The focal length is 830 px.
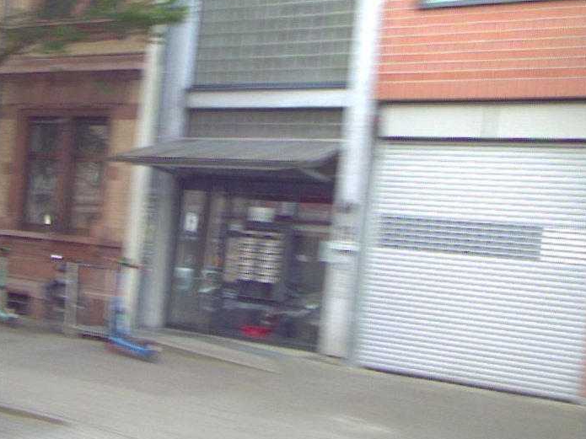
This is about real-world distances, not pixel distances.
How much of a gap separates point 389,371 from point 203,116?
532cm

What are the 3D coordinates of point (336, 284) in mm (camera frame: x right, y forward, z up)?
(626, 12300, -921)

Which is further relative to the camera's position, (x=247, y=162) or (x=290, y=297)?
(x=290, y=297)

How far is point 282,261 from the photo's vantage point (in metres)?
13.0

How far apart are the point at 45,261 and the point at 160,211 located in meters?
2.59

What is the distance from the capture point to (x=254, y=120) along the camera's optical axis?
13.7m

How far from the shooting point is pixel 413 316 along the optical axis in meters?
12.0

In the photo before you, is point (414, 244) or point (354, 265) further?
point (414, 244)

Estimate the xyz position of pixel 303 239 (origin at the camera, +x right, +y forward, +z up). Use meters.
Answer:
(0.16, 14.97, -0.36)

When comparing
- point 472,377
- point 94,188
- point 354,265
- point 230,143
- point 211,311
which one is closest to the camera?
point 472,377

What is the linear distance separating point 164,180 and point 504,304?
18.9 feet

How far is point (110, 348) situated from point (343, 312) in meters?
3.44

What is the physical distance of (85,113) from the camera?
1479 cm

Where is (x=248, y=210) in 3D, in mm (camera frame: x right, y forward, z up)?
(-738, 13506, 140)

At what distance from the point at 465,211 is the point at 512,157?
34.9 inches

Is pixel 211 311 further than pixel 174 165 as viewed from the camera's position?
Yes

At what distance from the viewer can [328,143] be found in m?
12.8

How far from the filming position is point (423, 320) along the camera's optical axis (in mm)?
11898

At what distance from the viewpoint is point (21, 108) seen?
15412 millimetres

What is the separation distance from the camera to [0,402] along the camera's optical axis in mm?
7312

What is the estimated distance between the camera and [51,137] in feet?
58.6

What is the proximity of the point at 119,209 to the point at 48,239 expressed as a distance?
155 cm

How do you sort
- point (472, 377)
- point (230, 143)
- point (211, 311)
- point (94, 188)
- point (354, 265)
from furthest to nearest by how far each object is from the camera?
point (94, 188), point (211, 311), point (230, 143), point (354, 265), point (472, 377)
